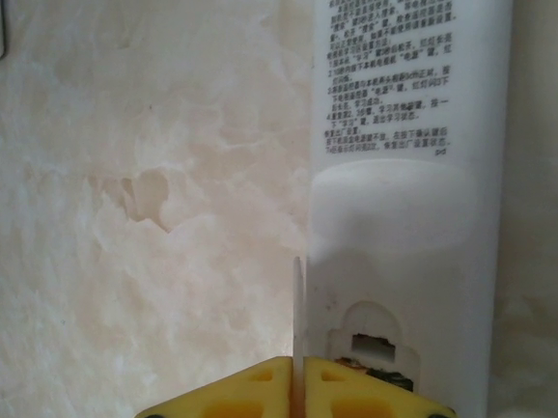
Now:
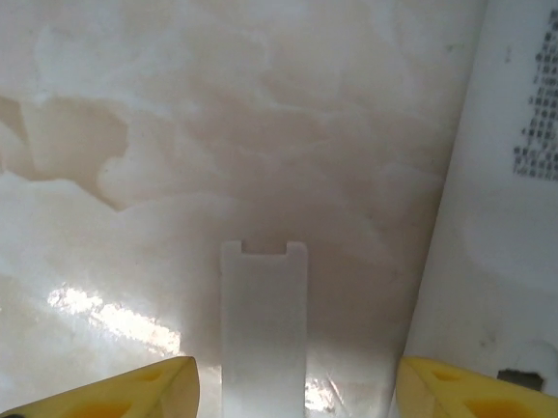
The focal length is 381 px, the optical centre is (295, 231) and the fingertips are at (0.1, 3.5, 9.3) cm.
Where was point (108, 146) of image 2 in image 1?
[161, 194]
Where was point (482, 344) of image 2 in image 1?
[328, 307]
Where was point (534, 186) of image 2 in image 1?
[342, 160]
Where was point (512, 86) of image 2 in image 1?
[318, 84]
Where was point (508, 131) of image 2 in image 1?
[320, 121]
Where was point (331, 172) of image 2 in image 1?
[262, 184]
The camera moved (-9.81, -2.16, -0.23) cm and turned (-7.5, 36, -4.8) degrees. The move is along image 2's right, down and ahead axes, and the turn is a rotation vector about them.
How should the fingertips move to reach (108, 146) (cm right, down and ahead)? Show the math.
Match in image 1: (161, 194)
Lens distortion: small
Without the rotation = (161, 194) rotated by (7.5, -36, 4.8) degrees = (-261, 63)
Shift in x = -261 - 108 = -369 px
Pixels from centre = -261 - 295 = -556 px
Depth = (focal length · move right - pixels from centre · move ahead) / shift = (381 · (-9.81) - (-556) · (-0.23)) / (-369) = (-3737.61 - 127.88) / (-369) = -3865.49 / (-369) = 10.5 cm
Right of the camera = (x - centre x) · depth / focal length = (108 - 295) · 10.5 / 381 = -5.2 cm
Down from the camera = (y - centre y) · depth / focal length = (146 - 231) · 10.5 / 381 = -2.3 cm
From the fingertips = (right, down, depth) - fingertips = (-5.2, -2.3, 10.5) - (0.1, 3.5, 9.3) = (-5.3, -5.8, 1.2) cm
Between the fingers? no
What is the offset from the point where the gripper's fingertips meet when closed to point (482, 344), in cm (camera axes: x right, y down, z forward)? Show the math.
Match in image 1: (328, 307)
Lens distortion: small
Without the rotation = (328, 307) rotated by (7.5, -36, 4.8) degrees = (62, 254)
Shift in x = 62 - 482 = -420 px
Pixels from centre = 62 - 295 = -233 px
Depth = (focal length · move right - pixels from centre · move ahead) / shift = (381 · (-9.81) - (-233) · (-0.23)) / (-420) = (-3737.61 - 53.59) / (-420) = -3791.2 / (-420) = 9.0 cm
Right of the camera = (x - centre x) · depth / focal length = (482 - 295) · 9.0 / 381 = 4.4 cm
Down from the camera = (y - centre y) · depth / focal length = (344 - 231) · 9.0 / 381 = 2.7 cm
From the fingertips = (right, down, depth) - fingertips = (4.4, 2.7, 9.0) - (0.1, 3.5, 9.3) = (4.3, -0.8, -0.3) cm
Between the fingers? maybe
